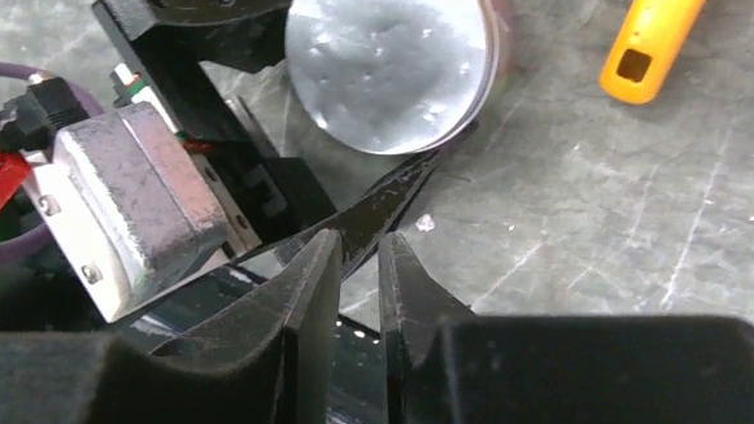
**fingertips to the round metal lid seen at (388, 34), forward component along the tool axis only, in m?**
0.091

